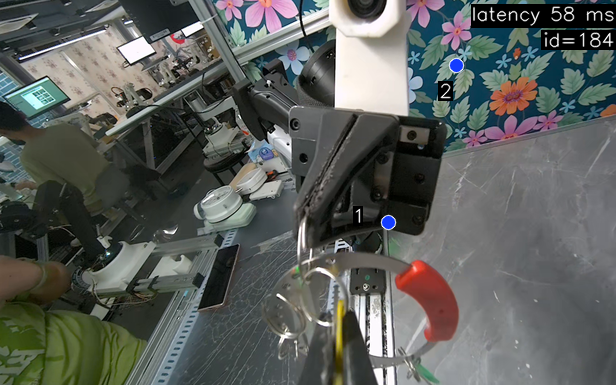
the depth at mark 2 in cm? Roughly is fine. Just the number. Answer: 54
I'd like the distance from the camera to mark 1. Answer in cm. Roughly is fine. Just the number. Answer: 16
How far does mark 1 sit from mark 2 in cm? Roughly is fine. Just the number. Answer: 57
